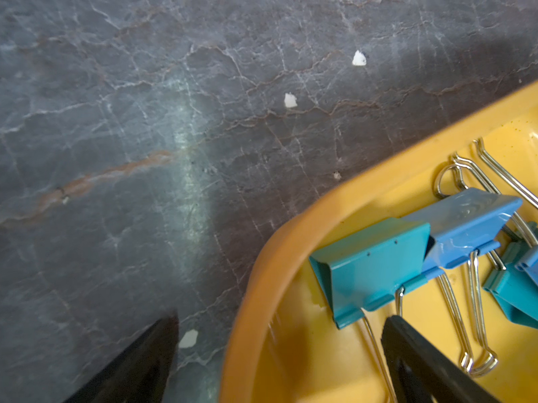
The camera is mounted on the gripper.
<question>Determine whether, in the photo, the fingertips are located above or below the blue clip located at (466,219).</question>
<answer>below</answer>
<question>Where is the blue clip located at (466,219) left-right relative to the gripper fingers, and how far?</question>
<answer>9 cm right</answer>
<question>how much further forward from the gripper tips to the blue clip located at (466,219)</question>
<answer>3 cm</answer>
